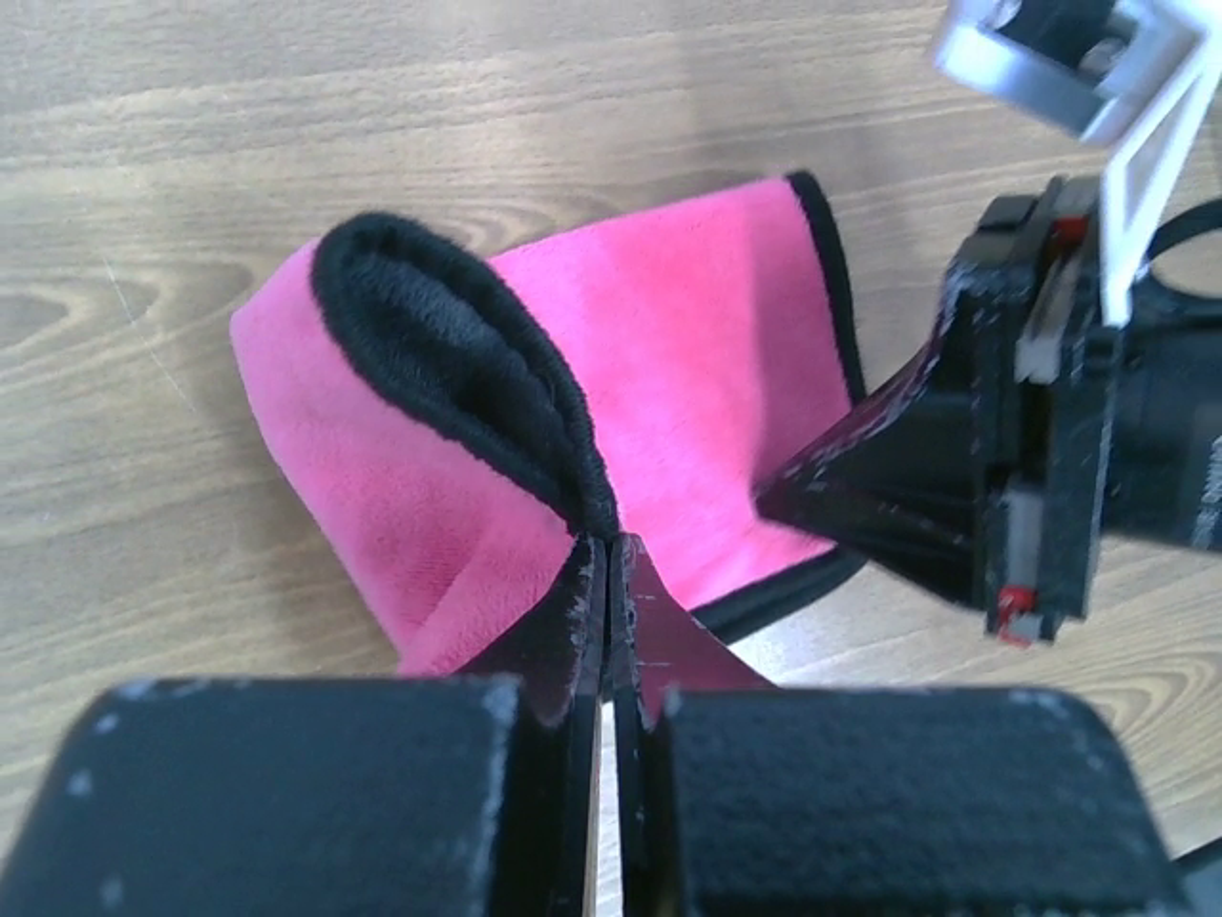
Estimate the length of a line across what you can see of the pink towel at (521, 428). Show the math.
Real size ≈ 19.8 cm
Edge pixels: (277, 460), (862, 384)
Size in the image = √((862 - 277)² + (460 - 384)²) = 590 px
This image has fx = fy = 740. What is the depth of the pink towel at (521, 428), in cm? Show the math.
Distance = focal length · real size / size in the image = 740 · 19.8 / 590 = 24.8 cm
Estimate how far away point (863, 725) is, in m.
0.03
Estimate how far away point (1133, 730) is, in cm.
30.7
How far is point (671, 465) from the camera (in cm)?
24.7
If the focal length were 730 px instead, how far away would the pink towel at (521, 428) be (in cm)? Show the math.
Distance = focal length · real size / size in the image = 730 · 19.8 / 590 = 24.5 cm
